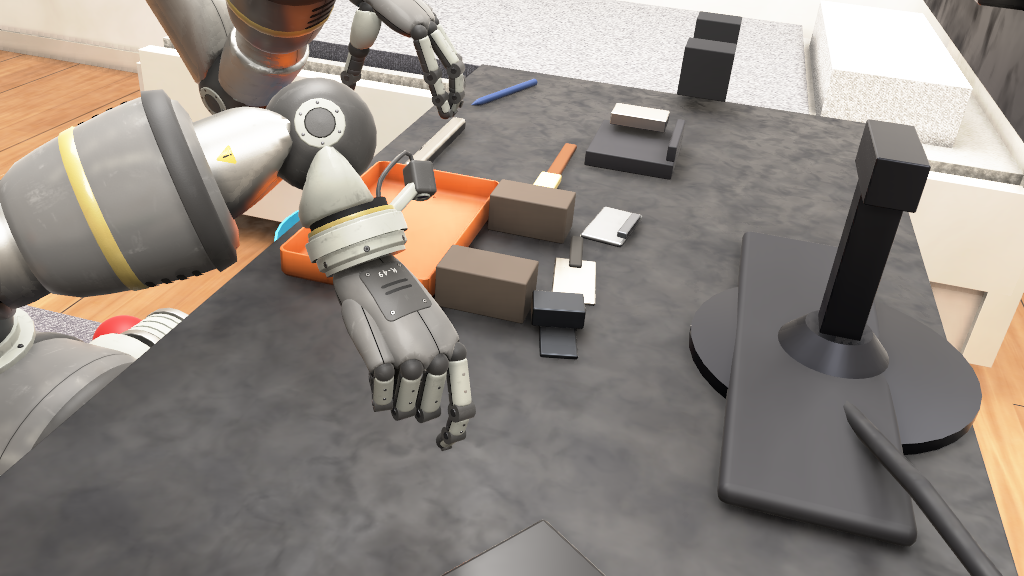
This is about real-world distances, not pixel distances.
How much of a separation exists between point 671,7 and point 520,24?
0.753 metres

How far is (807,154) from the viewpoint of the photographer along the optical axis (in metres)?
1.303

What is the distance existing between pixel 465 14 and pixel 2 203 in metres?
2.217

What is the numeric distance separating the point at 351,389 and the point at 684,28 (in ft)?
7.164

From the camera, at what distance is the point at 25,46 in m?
3.780

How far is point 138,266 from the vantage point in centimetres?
50.5

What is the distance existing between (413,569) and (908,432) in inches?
16.53

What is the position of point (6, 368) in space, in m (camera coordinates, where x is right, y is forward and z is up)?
(-0.563, 0.970, -0.090)

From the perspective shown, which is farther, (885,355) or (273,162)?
(885,355)

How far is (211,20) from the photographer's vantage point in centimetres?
93.3

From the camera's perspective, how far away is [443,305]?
84.8cm

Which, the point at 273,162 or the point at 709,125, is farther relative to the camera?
the point at 709,125

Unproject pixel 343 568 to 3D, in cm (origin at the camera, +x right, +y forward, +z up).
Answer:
(-10.9, 56.5, -18.2)

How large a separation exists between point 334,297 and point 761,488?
0.438 meters

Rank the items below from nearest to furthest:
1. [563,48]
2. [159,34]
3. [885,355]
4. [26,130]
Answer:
[885,355], [563,48], [26,130], [159,34]

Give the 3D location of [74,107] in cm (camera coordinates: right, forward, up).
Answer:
(-165.4, 329.3, 68.2)

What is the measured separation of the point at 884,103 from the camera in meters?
1.985

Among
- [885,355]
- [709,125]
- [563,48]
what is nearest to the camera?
[885,355]

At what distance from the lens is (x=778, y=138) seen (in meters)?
1.355

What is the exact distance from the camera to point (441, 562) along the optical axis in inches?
22.64

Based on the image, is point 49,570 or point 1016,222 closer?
point 49,570

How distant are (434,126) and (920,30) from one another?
68.26 inches

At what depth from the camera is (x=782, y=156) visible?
50.67 inches
